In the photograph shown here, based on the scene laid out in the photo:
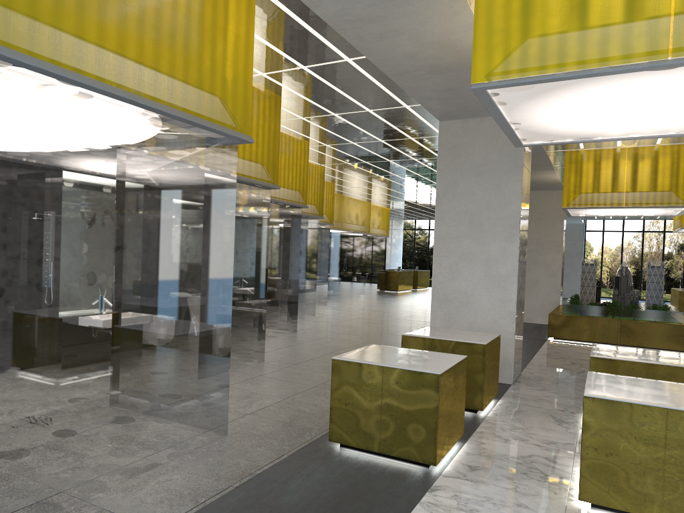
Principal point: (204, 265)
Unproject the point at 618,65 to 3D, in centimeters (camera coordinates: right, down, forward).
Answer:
(363, -174, 497)

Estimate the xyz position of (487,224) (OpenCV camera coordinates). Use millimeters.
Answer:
(5785, -821, 11587)

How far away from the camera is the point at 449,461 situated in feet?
22.5

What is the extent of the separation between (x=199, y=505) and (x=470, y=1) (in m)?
6.32

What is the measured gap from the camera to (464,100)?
34.3ft

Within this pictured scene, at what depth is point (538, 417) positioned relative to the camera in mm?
8954

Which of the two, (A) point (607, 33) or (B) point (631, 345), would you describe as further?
(B) point (631, 345)

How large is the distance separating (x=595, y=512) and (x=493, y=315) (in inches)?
253

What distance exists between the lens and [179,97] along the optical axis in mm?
6195

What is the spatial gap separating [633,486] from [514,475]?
4.16 ft

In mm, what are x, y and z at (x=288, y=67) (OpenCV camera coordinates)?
(1608, -3684, 10641)

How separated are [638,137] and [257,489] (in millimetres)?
6772

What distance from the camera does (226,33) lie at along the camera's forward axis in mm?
6893

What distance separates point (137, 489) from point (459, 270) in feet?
29.1

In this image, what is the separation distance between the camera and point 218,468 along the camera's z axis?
20.9 feet

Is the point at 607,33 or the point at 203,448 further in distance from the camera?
the point at 203,448

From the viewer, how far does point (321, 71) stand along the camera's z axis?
10808 mm

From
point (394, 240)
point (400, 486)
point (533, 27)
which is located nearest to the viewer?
point (533, 27)

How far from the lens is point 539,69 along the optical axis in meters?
5.31

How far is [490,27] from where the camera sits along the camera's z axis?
18.2 ft

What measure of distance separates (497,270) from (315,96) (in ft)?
17.2

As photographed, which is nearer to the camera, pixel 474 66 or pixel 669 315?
pixel 474 66

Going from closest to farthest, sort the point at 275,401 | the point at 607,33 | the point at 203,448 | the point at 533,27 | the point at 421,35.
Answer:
the point at 607,33 → the point at 533,27 → the point at 203,448 → the point at 421,35 → the point at 275,401
